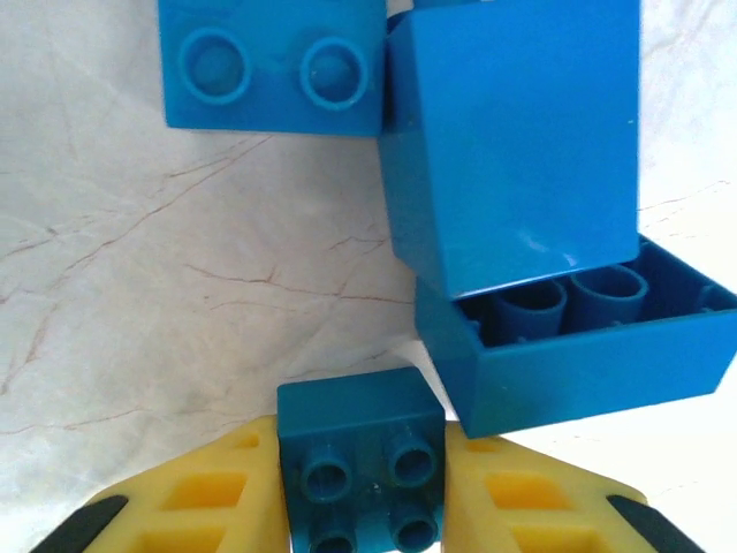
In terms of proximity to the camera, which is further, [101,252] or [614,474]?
[614,474]

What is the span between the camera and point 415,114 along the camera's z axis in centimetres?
6.0

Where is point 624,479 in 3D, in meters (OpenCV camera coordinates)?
(0.073, 0.056, 0.124)

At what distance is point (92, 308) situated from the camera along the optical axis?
8.7 cm

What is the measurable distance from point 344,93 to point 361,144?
0.073 feet

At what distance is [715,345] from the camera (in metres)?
0.074

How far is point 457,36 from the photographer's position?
0.056 metres

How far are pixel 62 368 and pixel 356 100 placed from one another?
0.078 metres

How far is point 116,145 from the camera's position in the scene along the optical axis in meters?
0.081

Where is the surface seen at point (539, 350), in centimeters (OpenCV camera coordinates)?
(2.7, 1.1, 6.9)

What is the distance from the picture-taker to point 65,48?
7.5 cm

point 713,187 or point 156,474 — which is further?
point 713,187

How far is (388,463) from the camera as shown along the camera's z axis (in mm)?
80

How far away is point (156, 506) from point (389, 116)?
66mm

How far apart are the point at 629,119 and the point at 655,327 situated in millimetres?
32

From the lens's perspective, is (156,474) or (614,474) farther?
(614,474)

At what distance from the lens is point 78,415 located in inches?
3.65
